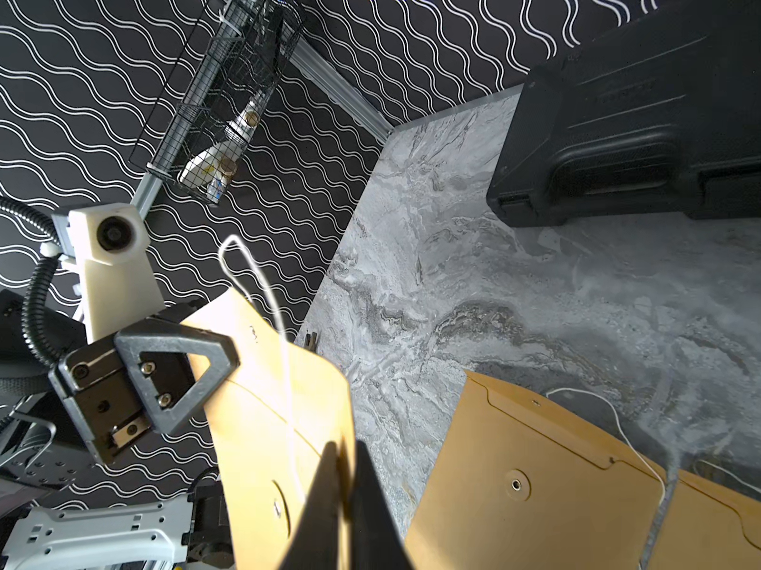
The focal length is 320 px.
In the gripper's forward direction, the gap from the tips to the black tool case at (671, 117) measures 22.2 cm.
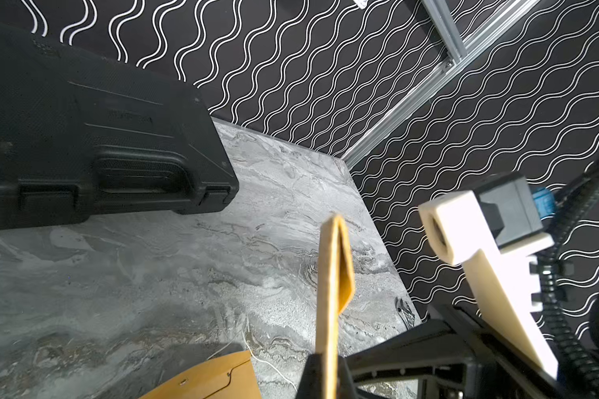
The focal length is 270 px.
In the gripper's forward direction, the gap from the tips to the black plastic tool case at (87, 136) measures 19.5 cm.
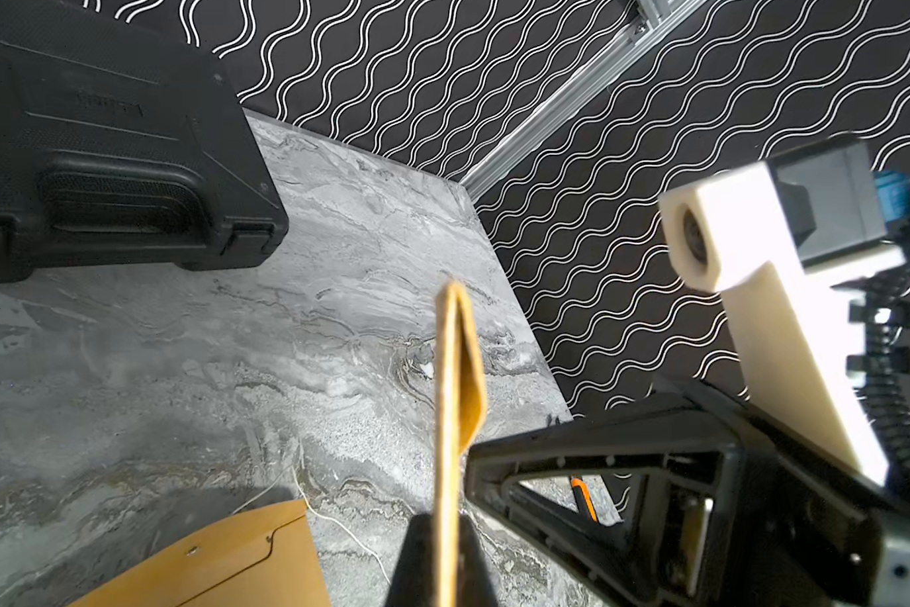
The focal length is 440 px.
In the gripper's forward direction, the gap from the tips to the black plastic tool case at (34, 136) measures 19.4 cm.
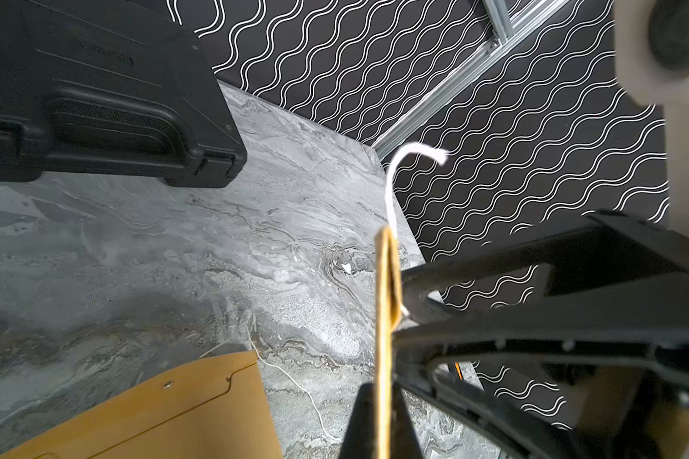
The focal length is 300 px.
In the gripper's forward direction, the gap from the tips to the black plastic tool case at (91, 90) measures 19.0 cm.
